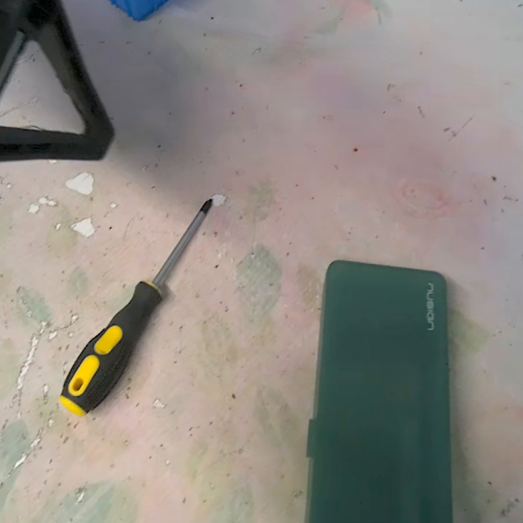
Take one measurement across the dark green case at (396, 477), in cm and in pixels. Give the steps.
Real size ≈ 6.8 cm
Edge pixels: (310, 477), (450, 477)
Apparent size = 450 - 310 = 140 px
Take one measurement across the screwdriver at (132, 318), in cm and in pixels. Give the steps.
Real size ≈ 15.5 cm
Edge pixels: (69, 410), (210, 208)
Apparent size = sqrt((210 - 69)^2 + (410 - 208)^2) = 246 px
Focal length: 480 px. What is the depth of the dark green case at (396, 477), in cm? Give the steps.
Distance = focal length * real size / apparent size = 480 * 6.8 / 140 = 23.3 cm
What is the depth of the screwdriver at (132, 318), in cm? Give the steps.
Distance = focal length * real size / apparent size = 480 * 15.5 / 246 = 30.2 cm
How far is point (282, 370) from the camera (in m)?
0.291
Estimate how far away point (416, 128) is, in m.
0.357
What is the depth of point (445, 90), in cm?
37.0
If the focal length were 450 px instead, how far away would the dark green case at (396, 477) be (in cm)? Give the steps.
Distance = focal length * real size / apparent size = 450 * 6.8 / 140 = 21.9 cm
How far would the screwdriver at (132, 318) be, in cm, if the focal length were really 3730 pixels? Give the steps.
Distance = focal length * real size / apparent size = 3730 * 15.5 / 246 = 235.0 cm
